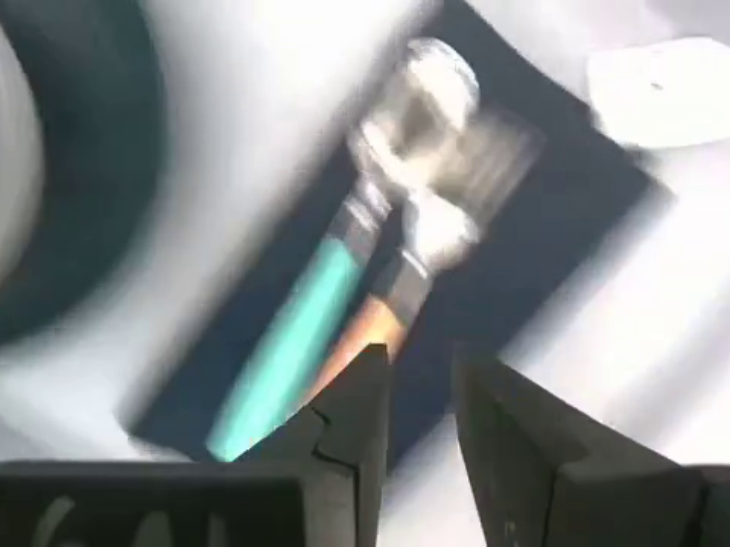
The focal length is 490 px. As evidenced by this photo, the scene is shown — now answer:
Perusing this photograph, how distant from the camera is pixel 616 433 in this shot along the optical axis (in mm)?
66

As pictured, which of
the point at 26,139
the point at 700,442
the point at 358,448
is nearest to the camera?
the point at 358,448

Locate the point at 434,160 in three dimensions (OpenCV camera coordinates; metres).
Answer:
(0.029, -0.047, 0.207)

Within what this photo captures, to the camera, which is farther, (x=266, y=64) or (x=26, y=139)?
(x=266, y=64)

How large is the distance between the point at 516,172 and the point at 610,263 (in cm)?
5.8

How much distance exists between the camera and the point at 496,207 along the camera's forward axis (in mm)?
210

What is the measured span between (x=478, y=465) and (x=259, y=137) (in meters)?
0.16

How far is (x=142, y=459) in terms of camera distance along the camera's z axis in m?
0.23

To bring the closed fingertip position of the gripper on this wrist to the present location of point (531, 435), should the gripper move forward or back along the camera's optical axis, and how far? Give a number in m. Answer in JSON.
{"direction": "back", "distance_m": 0.043}

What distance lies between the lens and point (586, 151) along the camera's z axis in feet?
0.67

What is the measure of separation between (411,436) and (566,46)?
0.18 metres

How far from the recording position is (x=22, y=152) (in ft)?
0.55

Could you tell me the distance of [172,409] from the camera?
225 mm

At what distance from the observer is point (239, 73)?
201 millimetres

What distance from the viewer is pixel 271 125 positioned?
0.20m

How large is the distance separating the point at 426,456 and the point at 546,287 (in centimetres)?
9.6

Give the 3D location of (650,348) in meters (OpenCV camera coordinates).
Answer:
(0.129, 0.034, 0.220)

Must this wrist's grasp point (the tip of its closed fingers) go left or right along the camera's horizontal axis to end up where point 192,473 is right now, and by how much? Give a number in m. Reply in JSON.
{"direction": "left", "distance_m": 0.025}

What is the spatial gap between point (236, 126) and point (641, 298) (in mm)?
190

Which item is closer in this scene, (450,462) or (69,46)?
(69,46)

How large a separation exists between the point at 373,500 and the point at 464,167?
0.16 meters

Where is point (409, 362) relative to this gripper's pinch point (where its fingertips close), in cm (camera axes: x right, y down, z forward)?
(0.8, 2.1, 11.3)

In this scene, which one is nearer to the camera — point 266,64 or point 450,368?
point 266,64

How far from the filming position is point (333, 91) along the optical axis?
0.20 metres

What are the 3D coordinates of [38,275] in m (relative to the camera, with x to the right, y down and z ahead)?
(-0.138, 0.001, 0.211)

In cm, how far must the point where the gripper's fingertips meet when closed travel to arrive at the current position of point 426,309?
11.1

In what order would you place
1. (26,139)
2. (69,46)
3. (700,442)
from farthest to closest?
1. (700,442)
2. (69,46)
3. (26,139)
